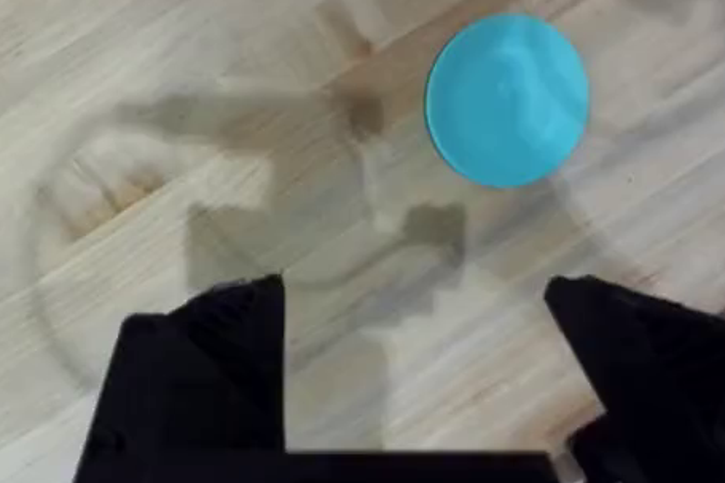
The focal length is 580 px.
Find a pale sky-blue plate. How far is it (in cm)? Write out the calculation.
Position in the image: (507, 96)
Edges: (507, 15), (507, 185)
Size in the image = 185 - 15 = 170 px
Real size ≈ 11.3 cm
Depth = focal length * real size / size in the image = 580 * 11.3 / 170 = 38.6 cm
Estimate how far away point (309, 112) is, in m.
0.39
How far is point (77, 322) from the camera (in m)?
0.39
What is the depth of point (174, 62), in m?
0.38
